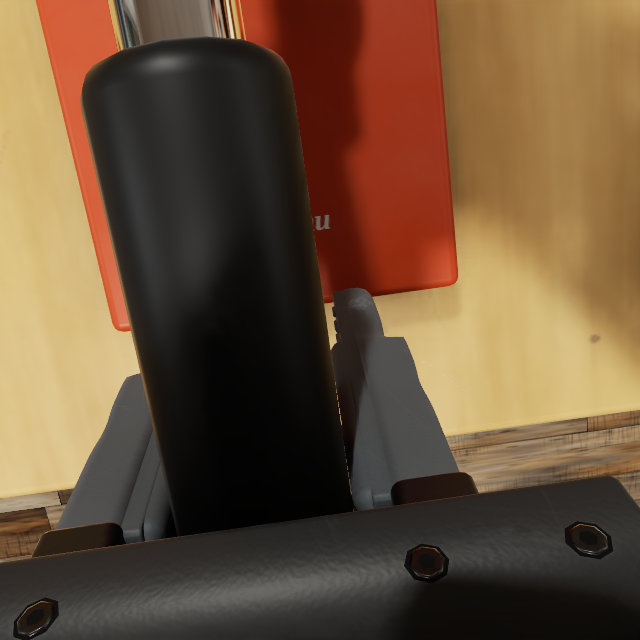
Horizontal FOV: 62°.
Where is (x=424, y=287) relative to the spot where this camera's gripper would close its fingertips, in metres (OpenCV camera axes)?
(0.051, -0.019, 0.042)

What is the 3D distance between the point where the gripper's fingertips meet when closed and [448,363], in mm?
94

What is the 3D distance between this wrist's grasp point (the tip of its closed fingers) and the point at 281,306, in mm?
83

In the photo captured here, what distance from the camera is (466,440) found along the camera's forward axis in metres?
1.21

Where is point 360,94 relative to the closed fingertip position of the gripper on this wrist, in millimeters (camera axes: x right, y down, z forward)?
(26, -82, 25)

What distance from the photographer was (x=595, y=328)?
0.712 ft

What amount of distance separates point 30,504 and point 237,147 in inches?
55.51

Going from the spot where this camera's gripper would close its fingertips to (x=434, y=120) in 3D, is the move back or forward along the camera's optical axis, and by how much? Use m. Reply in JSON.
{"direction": "forward", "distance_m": 0.028}

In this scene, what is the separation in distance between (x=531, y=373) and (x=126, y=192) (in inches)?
7.66

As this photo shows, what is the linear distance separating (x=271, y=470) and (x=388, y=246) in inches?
5.10

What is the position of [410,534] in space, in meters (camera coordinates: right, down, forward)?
(0.010, 0.025, 0.061)

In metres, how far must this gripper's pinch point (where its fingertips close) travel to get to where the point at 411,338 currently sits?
0.08

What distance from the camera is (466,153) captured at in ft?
0.66

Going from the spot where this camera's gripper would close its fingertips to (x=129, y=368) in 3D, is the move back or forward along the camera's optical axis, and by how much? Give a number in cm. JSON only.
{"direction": "forward", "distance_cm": 6.5}

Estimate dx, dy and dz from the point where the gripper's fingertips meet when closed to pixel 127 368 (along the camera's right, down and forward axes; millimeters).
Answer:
(-66, 13, 65)

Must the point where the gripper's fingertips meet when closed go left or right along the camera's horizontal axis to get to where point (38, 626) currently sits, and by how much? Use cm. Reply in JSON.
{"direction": "left", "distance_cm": 1.8}

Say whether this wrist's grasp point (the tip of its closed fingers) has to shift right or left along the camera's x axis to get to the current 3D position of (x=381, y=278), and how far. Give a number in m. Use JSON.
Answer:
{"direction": "right", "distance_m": 0.035}

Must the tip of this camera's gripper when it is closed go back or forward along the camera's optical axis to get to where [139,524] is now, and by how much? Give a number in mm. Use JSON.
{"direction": "back", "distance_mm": 71}

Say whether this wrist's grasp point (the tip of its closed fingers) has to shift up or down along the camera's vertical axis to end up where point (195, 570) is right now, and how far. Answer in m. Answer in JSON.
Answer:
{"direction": "down", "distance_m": 0.022}

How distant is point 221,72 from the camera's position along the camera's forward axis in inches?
2.47
